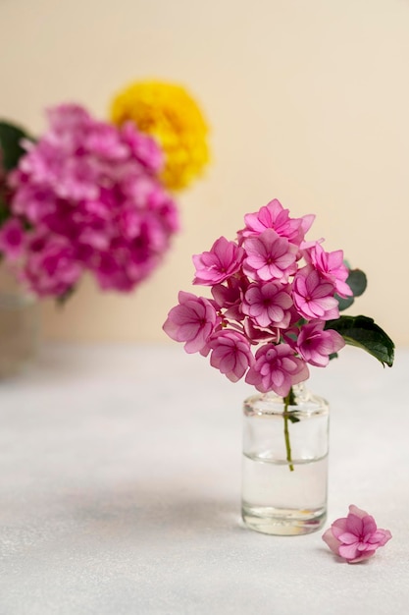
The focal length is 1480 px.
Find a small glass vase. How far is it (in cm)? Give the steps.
Position in the image: (284, 463)
Opposite edges: (282, 533), (294, 386)
Size in the image = √((294 − 282)² + (533 − 386)²) = 147 px
Real size ≈ 7.8 cm
Distance from the camera = focal length × real size ÷ size in the image = 1480 × 7.8 ÷ 147 = 78.5 cm
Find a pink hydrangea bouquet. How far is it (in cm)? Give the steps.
Position in the image: (273, 306)
Opposite edges: (178, 296), (388, 337)
Size in the image = √((388 − 178)² + (337 − 296)²) = 214 px
Real size ≈ 10.5 cm
Distance from the camera = focal length × real size ÷ size in the image = 1480 × 10.5 ÷ 214 = 72.6 cm
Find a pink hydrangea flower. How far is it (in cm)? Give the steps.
Position in the image: (90, 203)
Opposite edges: (76, 105), (104, 288)
Size in the image = √((104 − 76)² + (288 − 105)²) = 185 px
Real size ≈ 13.2 cm
Distance from the camera = focal length × real size ÷ size in the image = 1480 × 13.2 ÷ 185 = 105.6 cm
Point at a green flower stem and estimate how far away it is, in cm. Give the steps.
Position in the image: (286, 432)
Opposite edges: (289, 389), (290, 471)
Size in the image = √((290 − 289)² + (471 − 389)²) = 82 px
Real size ≈ 4.3 cm
Distance from the camera = focal length × real size ÷ size in the image = 1480 × 4.3 ÷ 82 = 77.6 cm
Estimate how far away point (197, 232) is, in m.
1.206
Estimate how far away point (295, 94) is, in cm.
103.9
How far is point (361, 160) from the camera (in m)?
0.928
